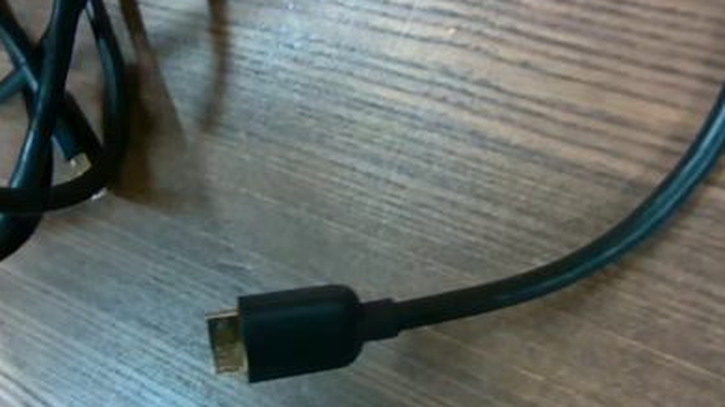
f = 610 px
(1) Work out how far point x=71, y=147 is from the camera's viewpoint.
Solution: 0.168 m.
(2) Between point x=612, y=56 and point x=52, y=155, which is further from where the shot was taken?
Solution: Point x=52, y=155.
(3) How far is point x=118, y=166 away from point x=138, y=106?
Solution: 0.018 m.
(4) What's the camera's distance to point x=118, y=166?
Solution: 0.169 m.
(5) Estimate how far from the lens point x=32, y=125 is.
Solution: 0.158 m.
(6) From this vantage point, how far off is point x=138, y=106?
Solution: 0.170 m.
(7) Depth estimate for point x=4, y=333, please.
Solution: 0.188 m.
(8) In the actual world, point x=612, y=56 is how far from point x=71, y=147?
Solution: 0.140 m.
